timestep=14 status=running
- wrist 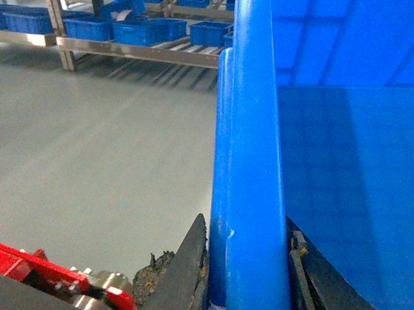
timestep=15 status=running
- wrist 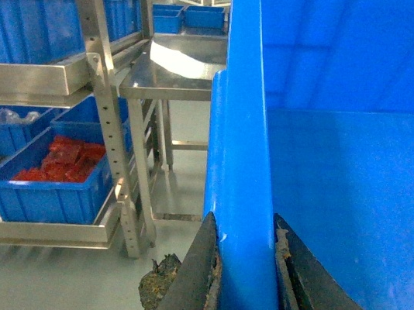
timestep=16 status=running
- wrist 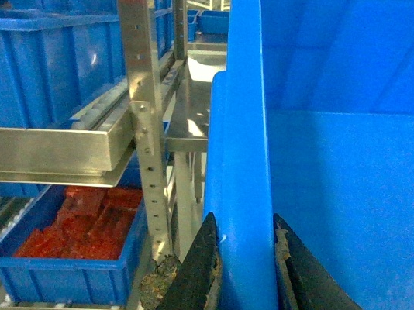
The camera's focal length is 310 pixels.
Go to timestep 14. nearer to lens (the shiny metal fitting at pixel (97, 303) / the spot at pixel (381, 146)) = the spot at pixel (381, 146)
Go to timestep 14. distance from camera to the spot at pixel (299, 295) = 3.0 inches
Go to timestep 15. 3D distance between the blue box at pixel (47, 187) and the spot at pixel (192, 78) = 22.7 inches
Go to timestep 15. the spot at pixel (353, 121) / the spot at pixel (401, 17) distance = 4.3 inches
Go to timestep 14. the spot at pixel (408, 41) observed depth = 9.6 inches
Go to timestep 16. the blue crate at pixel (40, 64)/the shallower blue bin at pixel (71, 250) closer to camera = the blue crate
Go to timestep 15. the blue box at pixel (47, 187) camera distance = 39.2 inches
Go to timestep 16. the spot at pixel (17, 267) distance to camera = 30.5 inches
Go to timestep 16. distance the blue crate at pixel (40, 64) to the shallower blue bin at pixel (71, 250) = 24.5 inches
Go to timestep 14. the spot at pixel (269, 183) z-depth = 3.5 inches
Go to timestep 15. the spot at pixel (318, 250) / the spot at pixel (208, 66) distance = 39.9 inches
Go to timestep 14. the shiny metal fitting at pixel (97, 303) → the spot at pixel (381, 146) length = 14.9 inches
